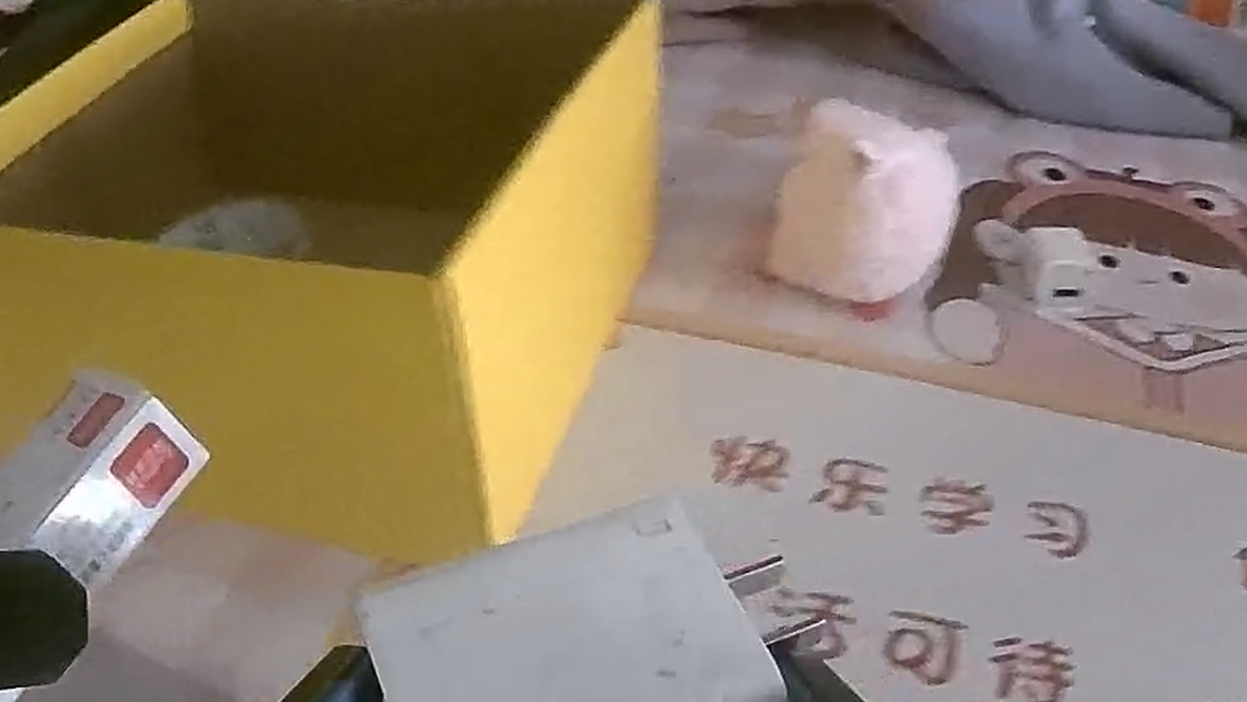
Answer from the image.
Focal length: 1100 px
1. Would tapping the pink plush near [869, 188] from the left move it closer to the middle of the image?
no
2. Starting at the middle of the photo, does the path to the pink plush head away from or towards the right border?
towards
